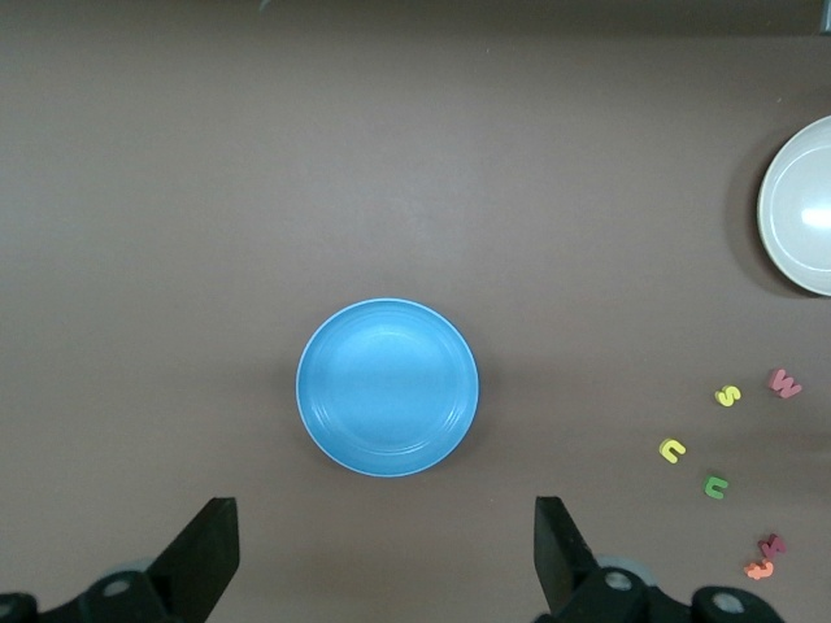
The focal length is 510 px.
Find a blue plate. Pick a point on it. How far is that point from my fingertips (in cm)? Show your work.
Where the fingertips would meet: at (387, 507), depth ≈ 16.4 cm
Blue plate: at (387, 379), depth ≈ 56.4 cm
Ahead = object depth - fingertip depth = 56.4 - 16.4 = 40.0 cm
Right of the fingertips ≈ -2.5 cm
Down from the fingertips ≈ 0.7 cm
Distance = √(ahead² + right² + down²) = √(40.0² + (-2.5)² + 0.7²) = 40.1 cm
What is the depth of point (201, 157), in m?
0.543
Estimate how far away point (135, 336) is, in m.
0.558
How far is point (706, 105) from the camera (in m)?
0.548
